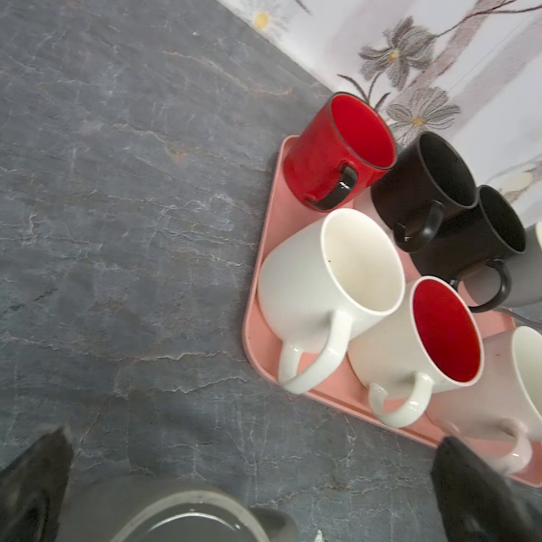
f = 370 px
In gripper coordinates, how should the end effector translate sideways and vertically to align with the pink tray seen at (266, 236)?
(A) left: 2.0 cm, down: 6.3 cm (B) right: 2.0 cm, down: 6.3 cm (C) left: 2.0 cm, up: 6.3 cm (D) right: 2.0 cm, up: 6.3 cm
B
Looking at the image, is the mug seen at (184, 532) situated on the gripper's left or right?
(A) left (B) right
A
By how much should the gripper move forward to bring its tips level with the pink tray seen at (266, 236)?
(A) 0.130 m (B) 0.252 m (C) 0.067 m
B
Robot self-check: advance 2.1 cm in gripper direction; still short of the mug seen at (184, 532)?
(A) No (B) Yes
A
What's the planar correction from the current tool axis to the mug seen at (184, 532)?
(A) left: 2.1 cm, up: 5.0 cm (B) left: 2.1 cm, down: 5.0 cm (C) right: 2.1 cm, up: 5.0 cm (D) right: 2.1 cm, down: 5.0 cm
B
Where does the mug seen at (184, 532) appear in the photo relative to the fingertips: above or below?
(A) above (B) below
B
